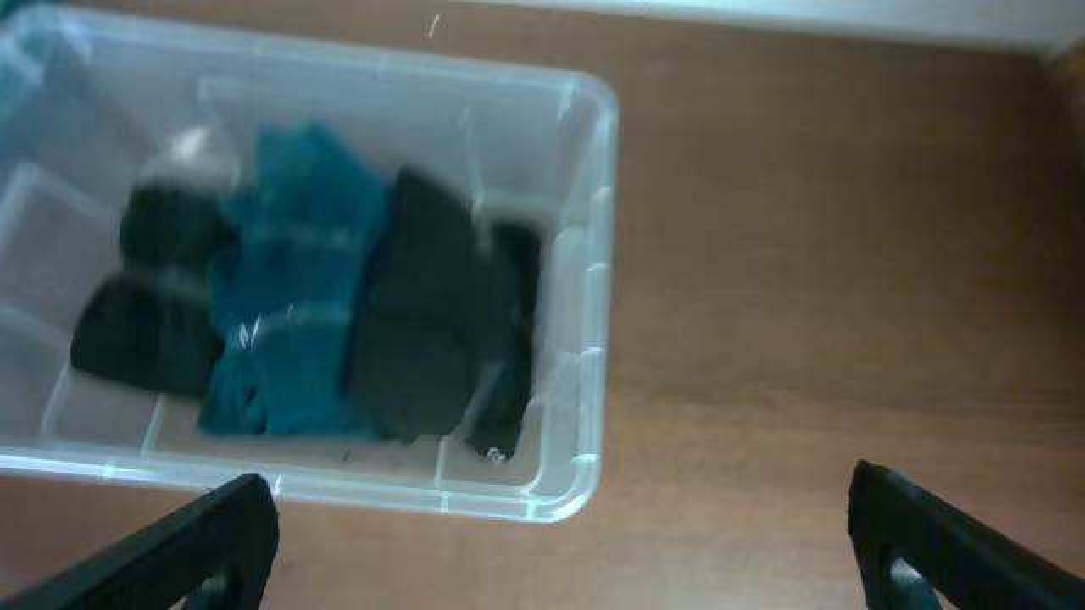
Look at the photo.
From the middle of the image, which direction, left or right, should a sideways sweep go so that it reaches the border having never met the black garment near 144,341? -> right
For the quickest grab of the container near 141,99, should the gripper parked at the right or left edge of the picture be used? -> left
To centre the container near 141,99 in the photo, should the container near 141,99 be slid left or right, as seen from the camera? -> right
